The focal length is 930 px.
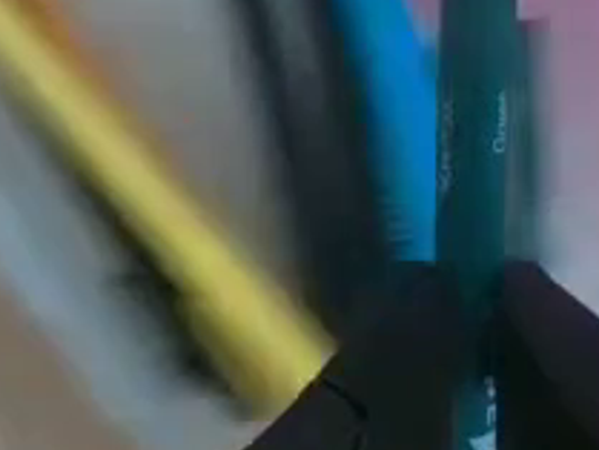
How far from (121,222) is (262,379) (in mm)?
43

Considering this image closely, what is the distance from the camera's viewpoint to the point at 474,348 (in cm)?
9.2

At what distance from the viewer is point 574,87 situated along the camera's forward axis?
0.21m

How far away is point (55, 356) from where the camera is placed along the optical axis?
208 mm

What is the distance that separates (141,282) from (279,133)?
43mm

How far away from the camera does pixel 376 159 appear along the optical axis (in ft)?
0.66

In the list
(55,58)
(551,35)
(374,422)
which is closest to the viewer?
(374,422)

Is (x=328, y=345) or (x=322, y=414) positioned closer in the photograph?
(x=322, y=414)

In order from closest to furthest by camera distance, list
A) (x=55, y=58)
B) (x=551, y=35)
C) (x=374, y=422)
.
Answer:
(x=374, y=422) < (x=55, y=58) < (x=551, y=35)

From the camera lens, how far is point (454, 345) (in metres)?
0.09

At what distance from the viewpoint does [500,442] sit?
8.9cm

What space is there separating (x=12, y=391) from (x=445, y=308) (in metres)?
0.14

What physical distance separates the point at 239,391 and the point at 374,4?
8.6 centimetres

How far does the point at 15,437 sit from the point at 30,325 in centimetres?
2.4

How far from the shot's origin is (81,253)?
207 millimetres

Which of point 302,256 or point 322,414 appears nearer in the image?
point 322,414

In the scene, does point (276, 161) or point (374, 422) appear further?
point (276, 161)

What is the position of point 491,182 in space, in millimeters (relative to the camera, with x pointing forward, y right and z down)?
(97, 20, -5)

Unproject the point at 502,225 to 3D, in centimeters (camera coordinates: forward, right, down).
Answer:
(9.9, 2.2, 0.0)

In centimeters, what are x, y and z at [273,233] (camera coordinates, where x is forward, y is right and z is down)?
(20.8, -0.5, 0.2)

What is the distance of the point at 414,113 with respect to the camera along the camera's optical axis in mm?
192

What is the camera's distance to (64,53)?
19.2 cm
